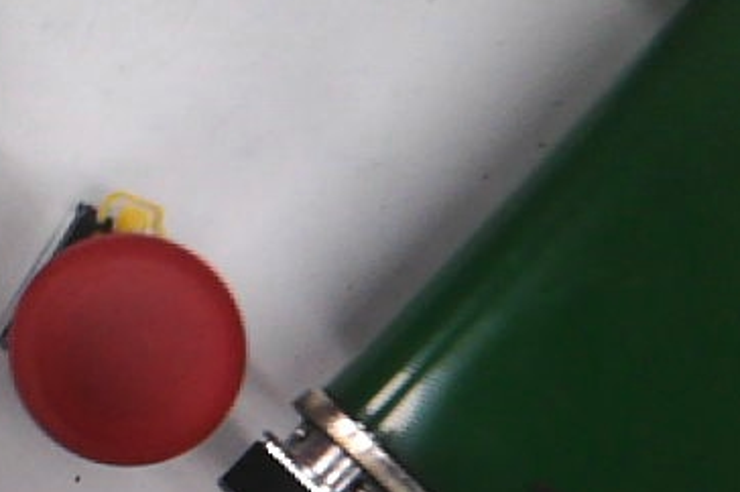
More than 2cm wide: is that true of the red button at (x=129, y=348)?

yes

